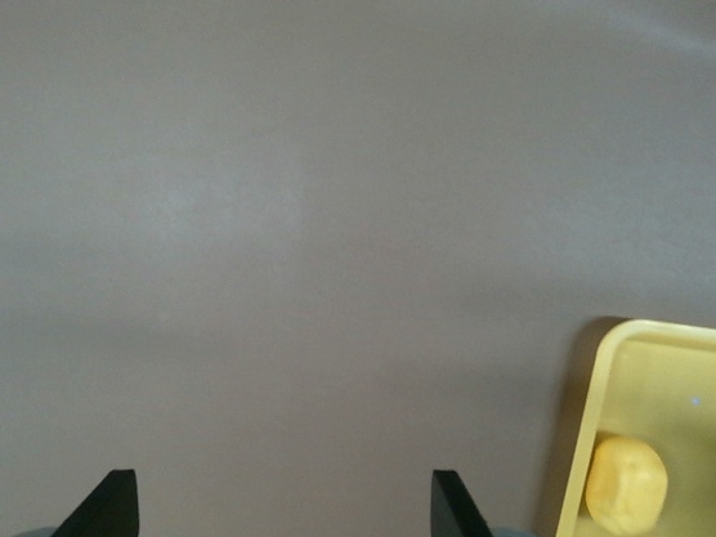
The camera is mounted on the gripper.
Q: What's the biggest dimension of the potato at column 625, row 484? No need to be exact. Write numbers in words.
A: ninety-one millimetres
